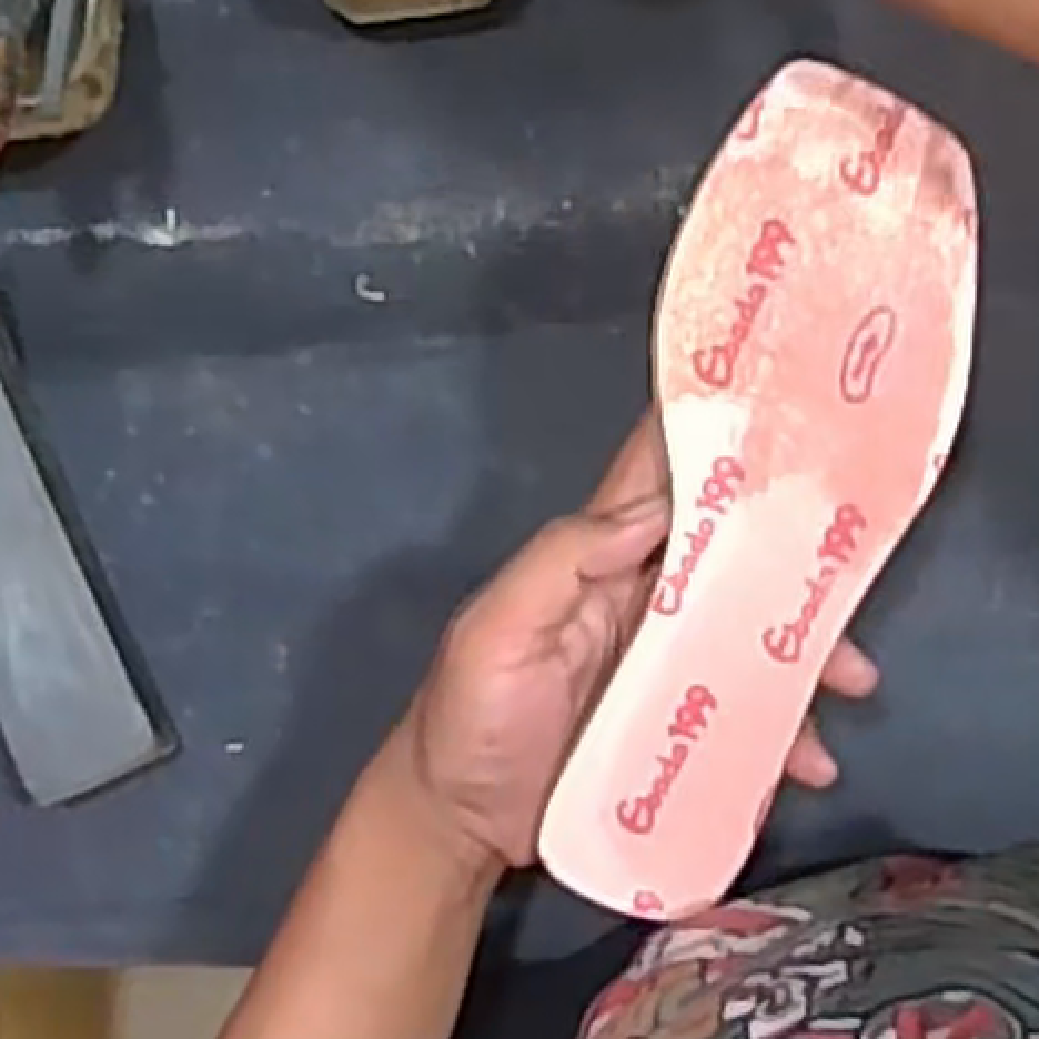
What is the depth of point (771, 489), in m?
0.454
